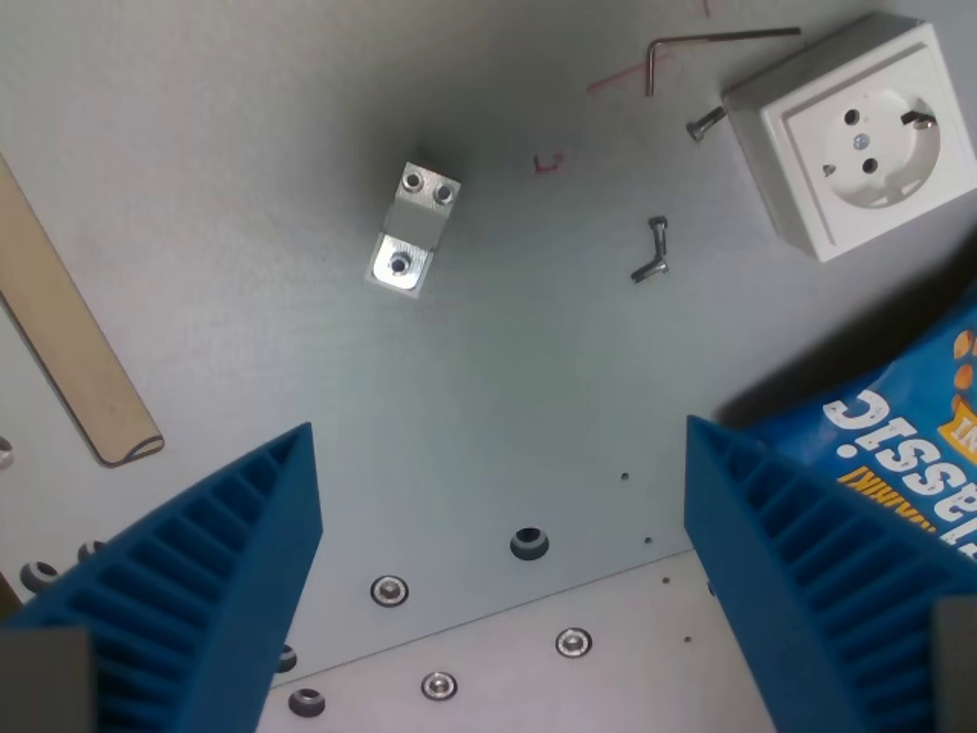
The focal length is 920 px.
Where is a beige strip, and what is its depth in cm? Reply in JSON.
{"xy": [69, 344], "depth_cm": 45.9}
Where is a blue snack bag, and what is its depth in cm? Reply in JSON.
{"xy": [916, 420], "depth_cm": 45.2}
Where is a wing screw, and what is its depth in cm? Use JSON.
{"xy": [660, 240], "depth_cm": 45.1}
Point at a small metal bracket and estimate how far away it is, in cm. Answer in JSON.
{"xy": [414, 229], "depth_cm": 41.6}
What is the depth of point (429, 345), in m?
0.472
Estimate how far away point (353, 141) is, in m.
0.426
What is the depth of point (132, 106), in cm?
41.5
